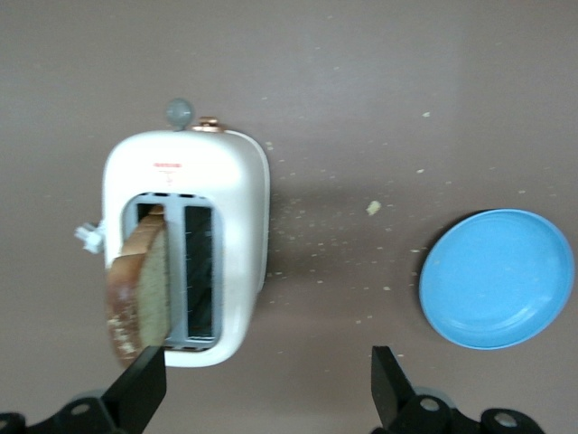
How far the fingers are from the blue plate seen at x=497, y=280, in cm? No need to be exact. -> around 43 cm
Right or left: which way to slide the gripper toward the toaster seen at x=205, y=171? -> left
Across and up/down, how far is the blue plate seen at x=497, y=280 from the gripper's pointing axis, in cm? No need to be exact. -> 29 cm right, 5 cm down
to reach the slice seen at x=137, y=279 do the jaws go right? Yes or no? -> no
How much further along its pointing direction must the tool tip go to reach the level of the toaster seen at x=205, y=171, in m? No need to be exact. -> around 0.13 m
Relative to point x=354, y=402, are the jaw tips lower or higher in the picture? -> higher
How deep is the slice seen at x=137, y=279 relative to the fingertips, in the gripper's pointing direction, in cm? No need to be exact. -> around 8 cm
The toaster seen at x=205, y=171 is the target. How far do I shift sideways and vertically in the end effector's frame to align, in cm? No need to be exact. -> 6 cm left, 9 cm up
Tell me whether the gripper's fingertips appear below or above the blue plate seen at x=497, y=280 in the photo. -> below
